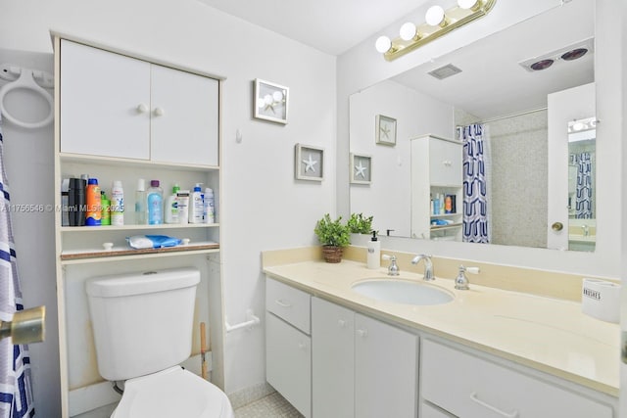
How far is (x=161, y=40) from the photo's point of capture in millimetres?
1486

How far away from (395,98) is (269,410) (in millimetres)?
1919

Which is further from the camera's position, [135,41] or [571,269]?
[135,41]

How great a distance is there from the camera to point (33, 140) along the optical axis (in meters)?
1.23

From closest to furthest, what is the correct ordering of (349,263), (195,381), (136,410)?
(136,410)
(195,381)
(349,263)

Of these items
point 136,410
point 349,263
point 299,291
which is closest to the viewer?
point 136,410

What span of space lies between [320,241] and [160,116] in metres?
1.20

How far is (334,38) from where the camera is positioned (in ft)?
6.34

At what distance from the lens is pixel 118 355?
1237 millimetres

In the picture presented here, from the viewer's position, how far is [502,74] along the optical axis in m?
1.36

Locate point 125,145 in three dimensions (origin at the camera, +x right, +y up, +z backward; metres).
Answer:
(-0.77, 0.26, -1.23)

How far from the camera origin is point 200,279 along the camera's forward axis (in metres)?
1.56

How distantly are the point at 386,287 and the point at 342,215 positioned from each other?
680mm

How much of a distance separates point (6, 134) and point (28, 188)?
8.6 inches

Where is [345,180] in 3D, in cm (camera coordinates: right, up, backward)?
(22, 20, -209)

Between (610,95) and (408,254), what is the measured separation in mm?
1034

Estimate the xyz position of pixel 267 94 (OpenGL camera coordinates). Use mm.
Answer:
(-273, 686, -1808)

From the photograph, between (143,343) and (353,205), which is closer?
(143,343)

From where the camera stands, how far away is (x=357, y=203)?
2.01m

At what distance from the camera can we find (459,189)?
1479 mm

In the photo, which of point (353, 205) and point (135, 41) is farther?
point (353, 205)

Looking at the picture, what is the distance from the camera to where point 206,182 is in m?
1.60

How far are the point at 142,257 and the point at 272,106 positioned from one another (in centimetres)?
110
